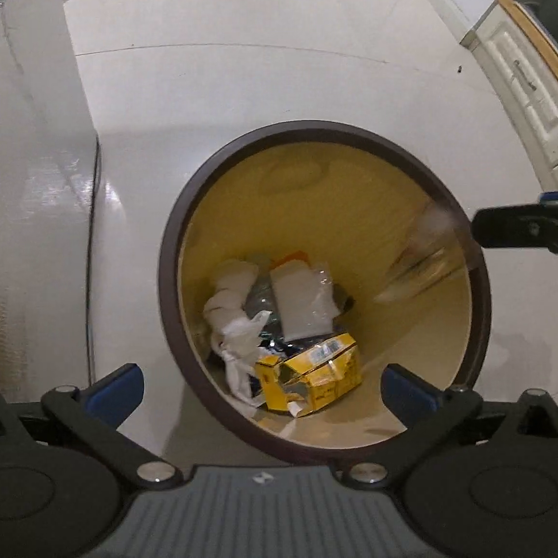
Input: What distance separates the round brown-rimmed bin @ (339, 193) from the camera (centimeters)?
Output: 33.1
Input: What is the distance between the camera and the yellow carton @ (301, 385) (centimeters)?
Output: 33.2
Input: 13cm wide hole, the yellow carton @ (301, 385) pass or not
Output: yes
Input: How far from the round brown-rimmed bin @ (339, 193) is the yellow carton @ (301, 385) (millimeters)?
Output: 186
